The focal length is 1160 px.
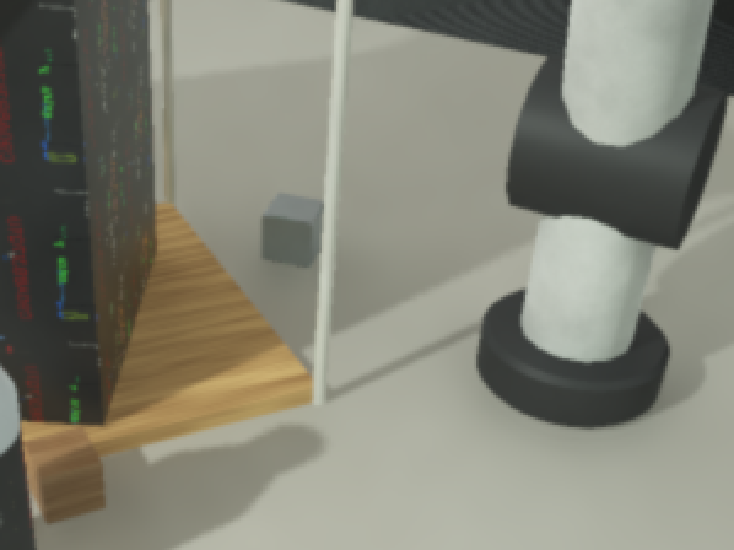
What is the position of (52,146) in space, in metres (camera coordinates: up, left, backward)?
(0.062, 0.153, -0.563)

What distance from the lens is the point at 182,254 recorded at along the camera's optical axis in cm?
82.7

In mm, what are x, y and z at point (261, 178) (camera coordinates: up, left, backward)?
(79, 88, -966)

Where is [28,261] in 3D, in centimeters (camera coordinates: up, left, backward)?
(0.7, 17.6, -59.6)

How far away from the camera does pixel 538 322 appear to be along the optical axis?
71.0 centimetres

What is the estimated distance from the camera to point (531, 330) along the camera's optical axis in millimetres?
719

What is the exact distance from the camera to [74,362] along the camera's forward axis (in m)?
0.628

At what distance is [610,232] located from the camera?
66.1 cm

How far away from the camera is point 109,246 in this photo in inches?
25.27

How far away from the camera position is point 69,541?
23.11 inches

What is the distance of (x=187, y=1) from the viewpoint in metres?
1.333

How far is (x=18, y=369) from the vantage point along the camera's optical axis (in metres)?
0.631
